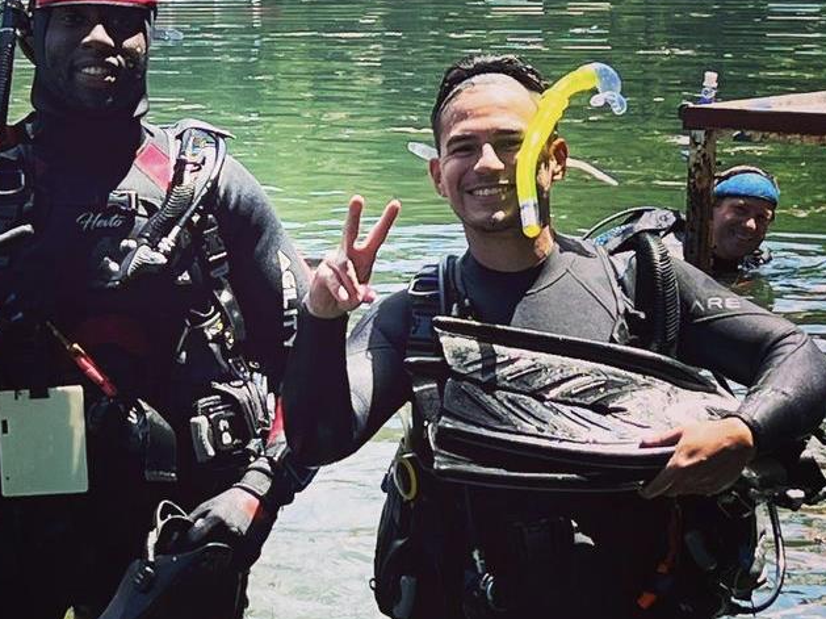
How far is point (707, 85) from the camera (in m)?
8.66
